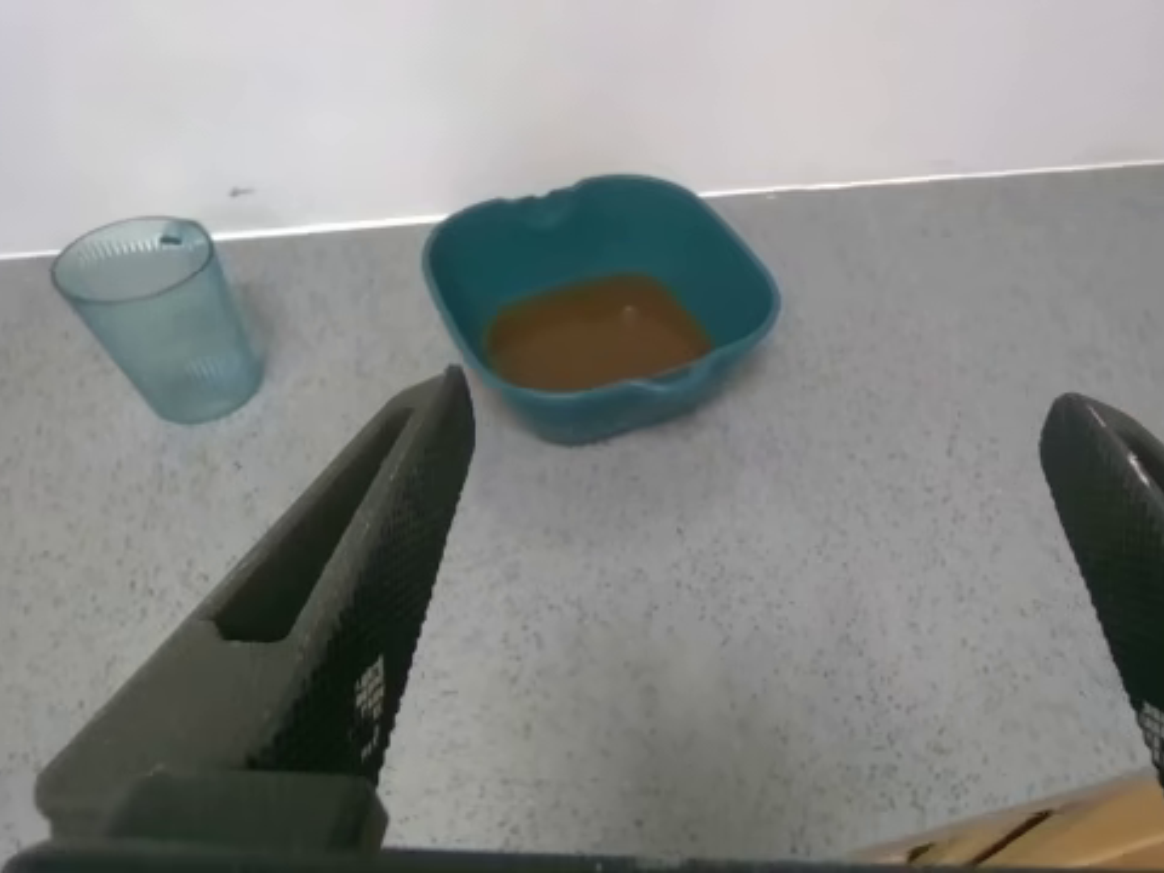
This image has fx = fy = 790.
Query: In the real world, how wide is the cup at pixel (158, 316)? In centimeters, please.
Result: 8.1 centimeters
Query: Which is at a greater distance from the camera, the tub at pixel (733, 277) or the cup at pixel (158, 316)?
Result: The tub
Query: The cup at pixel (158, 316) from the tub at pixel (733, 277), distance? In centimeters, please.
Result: 35.5 centimeters
